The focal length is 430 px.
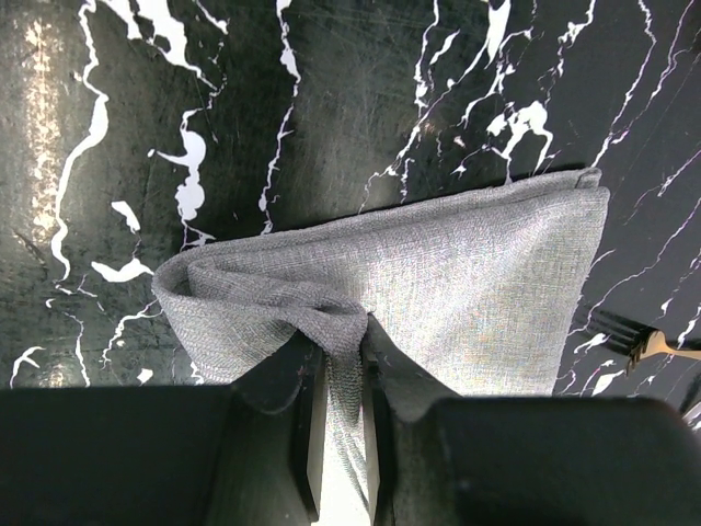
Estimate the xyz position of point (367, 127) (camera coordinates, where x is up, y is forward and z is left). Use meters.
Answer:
(0.046, 0.141, -0.005)

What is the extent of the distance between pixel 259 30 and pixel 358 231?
0.072 meters

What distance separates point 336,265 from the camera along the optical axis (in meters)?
0.155

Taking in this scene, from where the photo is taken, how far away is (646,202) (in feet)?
0.651

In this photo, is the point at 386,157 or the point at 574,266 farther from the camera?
the point at 574,266

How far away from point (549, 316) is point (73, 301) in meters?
0.197

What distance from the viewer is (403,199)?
159 millimetres

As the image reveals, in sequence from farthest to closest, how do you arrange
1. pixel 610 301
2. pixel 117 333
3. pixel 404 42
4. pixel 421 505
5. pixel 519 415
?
pixel 610 301 > pixel 117 333 > pixel 404 42 > pixel 421 505 > pixel 519 415

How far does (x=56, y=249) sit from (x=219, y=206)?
51mm

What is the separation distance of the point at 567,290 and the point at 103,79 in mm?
196

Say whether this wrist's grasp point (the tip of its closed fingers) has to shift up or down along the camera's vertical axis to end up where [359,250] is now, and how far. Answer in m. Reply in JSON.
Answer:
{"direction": "up", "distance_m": 0.025}

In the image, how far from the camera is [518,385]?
8.90 inches

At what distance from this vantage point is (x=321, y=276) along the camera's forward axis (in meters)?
0.155

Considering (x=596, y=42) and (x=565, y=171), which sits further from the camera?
(x=565, y=171)

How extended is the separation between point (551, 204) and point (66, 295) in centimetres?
17.9

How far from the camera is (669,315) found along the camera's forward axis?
0.839 feet

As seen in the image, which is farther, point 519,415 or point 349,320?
point 349,320

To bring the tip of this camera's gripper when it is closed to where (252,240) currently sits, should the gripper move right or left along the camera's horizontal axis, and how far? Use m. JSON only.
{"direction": "left", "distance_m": 0.032}

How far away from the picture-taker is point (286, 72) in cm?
12.5

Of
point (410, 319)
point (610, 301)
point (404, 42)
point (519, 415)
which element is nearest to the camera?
point (519, 415)

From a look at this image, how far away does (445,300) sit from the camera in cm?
17.9

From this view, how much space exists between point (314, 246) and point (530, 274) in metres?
0.101

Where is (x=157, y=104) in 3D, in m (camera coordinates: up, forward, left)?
(0.046, 0.119, 0.055)

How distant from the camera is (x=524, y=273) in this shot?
0.188 m

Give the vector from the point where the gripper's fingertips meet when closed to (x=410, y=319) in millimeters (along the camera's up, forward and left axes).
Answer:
(-3, 30, -26)

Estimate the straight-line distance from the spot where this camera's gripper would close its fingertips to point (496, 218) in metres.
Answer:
0.071

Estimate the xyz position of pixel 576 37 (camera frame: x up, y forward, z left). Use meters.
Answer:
(0.079, 0.145, -0.077)
